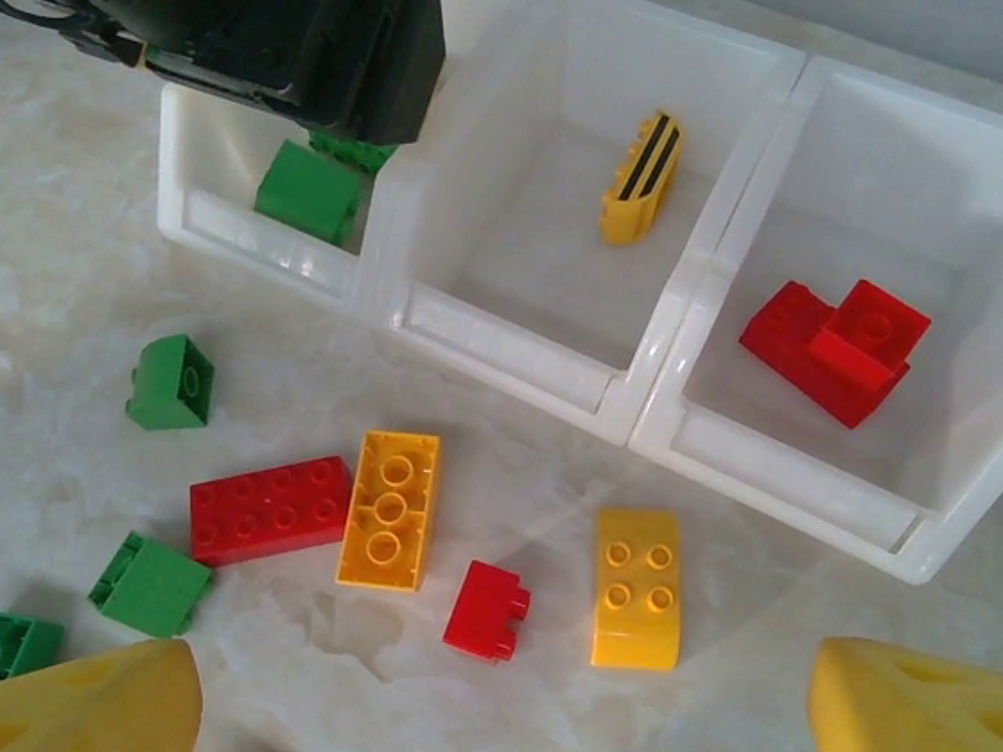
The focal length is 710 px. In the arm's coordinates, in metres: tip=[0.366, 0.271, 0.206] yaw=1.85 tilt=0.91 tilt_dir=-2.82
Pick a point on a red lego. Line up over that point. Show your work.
Red lego: pixel (282, 508)
Spot straight below the gripper: (526, 729)
Offset right in the picture ~ -0.096 m
Offset up in the picture ~ 0.080 m
Picture right, in the arm's axes = (cos(yaw), sin(yaw)) = (cos(1.85), sin(1.85)) = (-0.276, 0.961)
Picture up, in the arm's axes = (-sin(yaw), cos(yaw)) = (-0.961, -0.276)
Move = offset right * picture right + offset up * picture up = -0.096 * (-0.276, 0.961) + 0.080 * (-0.961, -0.276) = (-0.050, -0.114) m
New position = tip + move = (0.366, 0.271) + (-0.050, -0.114) = (0.316, 0.157) m
Length of the move = sqrt((-0.050)**2 + (-0.114)**2) = 0.124 m
Lined up before the move (within 0.02 m)? 0.124 >= 0.02, so no
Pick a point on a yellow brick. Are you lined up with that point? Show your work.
Yellow brick: pixel (399, 471)
Spot straight below the gripper: (526, 729)
Offset right in the picture ~ -0.051 m
Offset up in the picture ~ 0.098 m
Picture right, in the arm's axes = (cos(yaw), sin(yaw)) = (cos(1.85), sin(1.85)) = (-0.276, 0.961)
Picture up, in the arm's axes = (-sin(yaw), cos(yaw)) = (-0.961, -0.276)
Move = offset right * picture right + offset up * picture up = -0.051 * (-0.276, 0.961) + 0.098 * (-0.961, -0.276) = (-0.080, -0.076) m
New position = tip + move = (0.366, 0.271) + (-0.080, -0.076) = (0.286, 0.195) m
Length of the move = sqrt((-0.080)**2 + (-0.076)**2) = 0.110 m
Lined up (within 0.02 m)? 0.110 >= 0.02, so no
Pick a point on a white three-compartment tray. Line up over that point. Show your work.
White three-compartment tray: pixel (829, 174)
Spot straight below the gripper: (526, 729)
Offset right in the picture ~ 0.148 m
Offset up in the picture ~ 0.235 m
Picture right, in the arm's axes = (cos(yaw), sin(yaw)) = (cos(1.85), sin(1.85)) = (-0.276, 0.961)
Picture up, in the arm's axes = (-sin(yaw), cos(yaw)) = (-0.961, -0.276)
Move = offset right * picture right + offset up * picture up = 0.148 * (-0.276, 0.961) + 0.235 * (-0.961, -0.276) = (-0.267, 0.077) m
New position = tip + move = (0.366, 0.271) + (-0.267, 0.077) = (0.099, 0.348) m
Length of the move = sqrt((-0.267)**2 + 0.077**2) = 0.278 m
Lined up before the move (within 0.02 m)? 0.278 >= 0.02, so no
